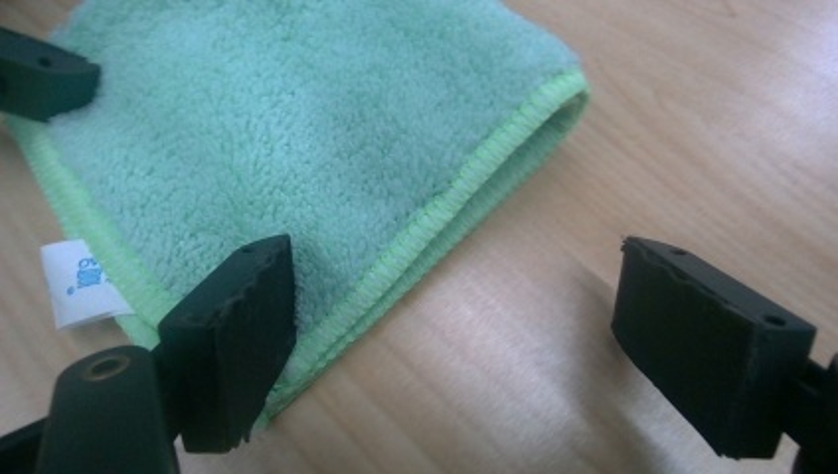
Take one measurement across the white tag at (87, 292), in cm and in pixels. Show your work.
Real size ≈ 1.9 cm
Edge pixels: (76, 242), (94, 321)
Size in pixels = √((94 − 76)² + (321 − 242)²) = 81 px
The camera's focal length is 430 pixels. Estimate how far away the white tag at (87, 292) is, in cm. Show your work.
Depth = focal length × real size / size in pixels = 430 × 1.9 / 81 = 10.1 cm
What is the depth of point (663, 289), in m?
0.075
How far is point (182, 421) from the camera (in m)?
0.063
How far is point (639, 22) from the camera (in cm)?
14.8
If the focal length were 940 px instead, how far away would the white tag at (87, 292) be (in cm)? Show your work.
Depth = focal length × real size / size in pixels = 940 × 1.9 / 81 = 22.0 cm
